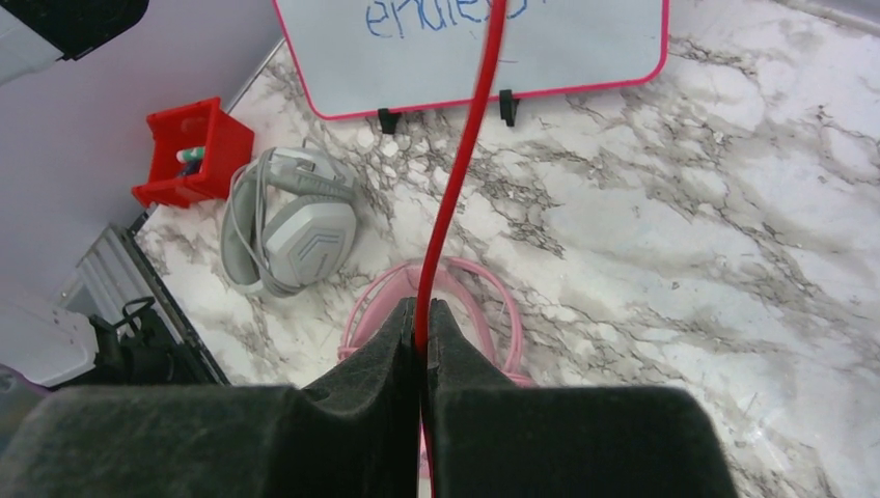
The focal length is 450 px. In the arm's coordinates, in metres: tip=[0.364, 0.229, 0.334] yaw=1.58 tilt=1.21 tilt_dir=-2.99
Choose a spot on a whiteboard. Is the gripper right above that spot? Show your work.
Whiteboard: pixel (386, 52)
Going straight down, the gripper lands at: (552, 366)
Gap right in the picture ≈ -0.146 m
Gap up in the picture ≈ 0.345 m
Picture right, in the arm's axes = (cos(yaw), sin(yaw)) = (cos(1.58), sin(1.58)) = (-0.009, 1.000)
Picture up, in the arm's axes = (-sin(yaw), cos(yaw)) = (-1.000, -0.009)
Move = gap right * picture right + gap up * picture up = -0.146 * (-0.009, 1.000) + 0.345 * (-1.000, -0.009) = (-0.344, -0.149) m
Target = tip + move = (0.364, 0.229) + (-0.344, -0.149) = (0.020, 0.080) m
Length of the move = sqrt((-0.344)^2 + (-0.149)^2) = 0.375 m
Lined up (within 0.02 m)? 0.375 >= 0.02, so no
